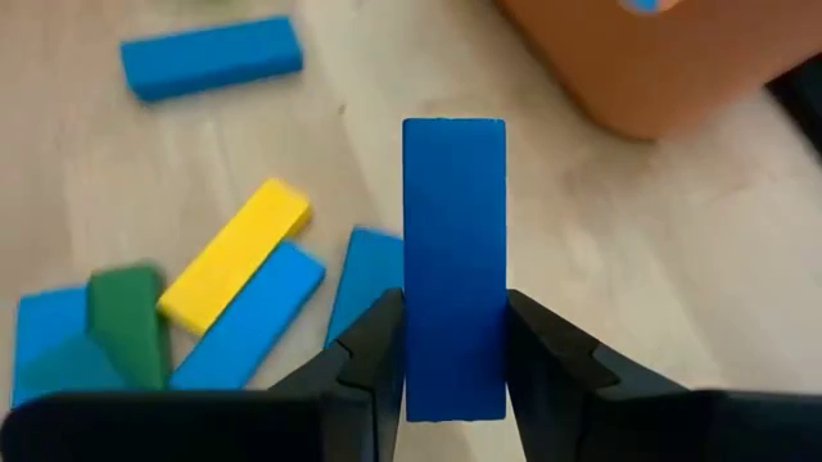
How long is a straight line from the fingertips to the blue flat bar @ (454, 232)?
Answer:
About 2.2 centimetres.
